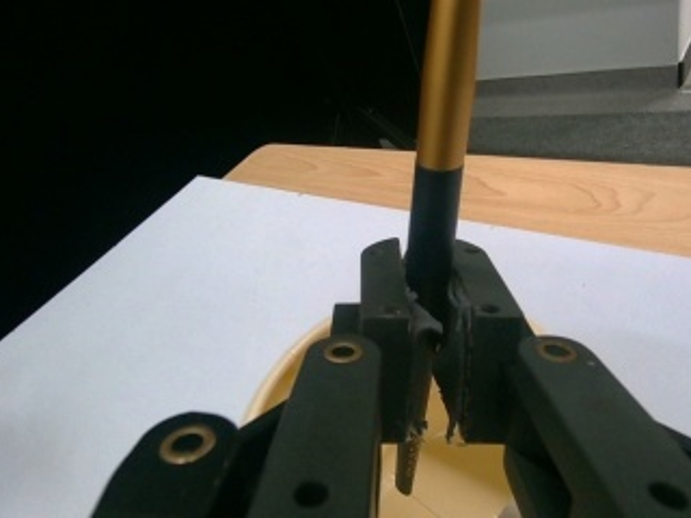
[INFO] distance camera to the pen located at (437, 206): 9cm
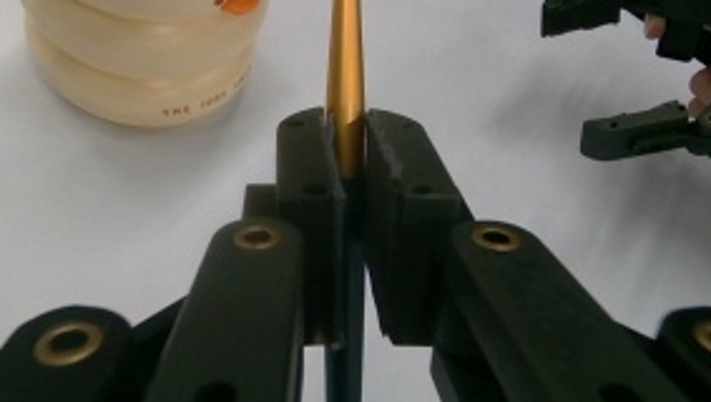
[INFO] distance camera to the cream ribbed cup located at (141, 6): 18cm
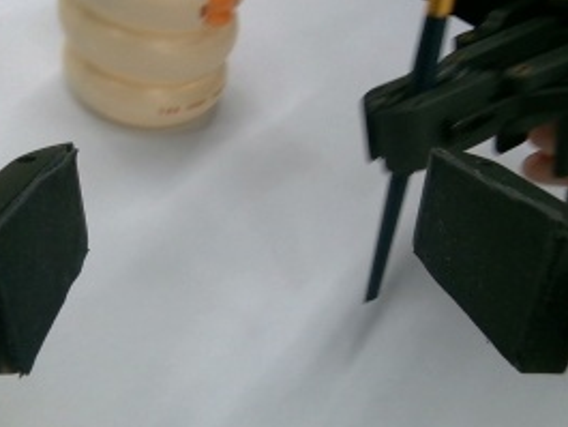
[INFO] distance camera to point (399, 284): 27cm
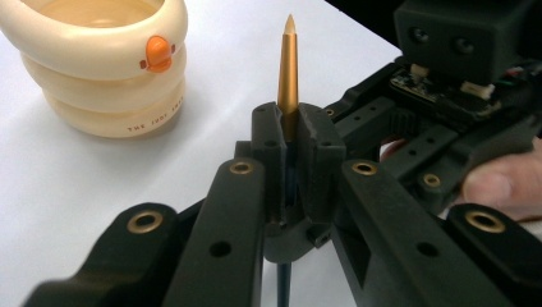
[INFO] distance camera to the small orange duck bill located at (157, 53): 16cm
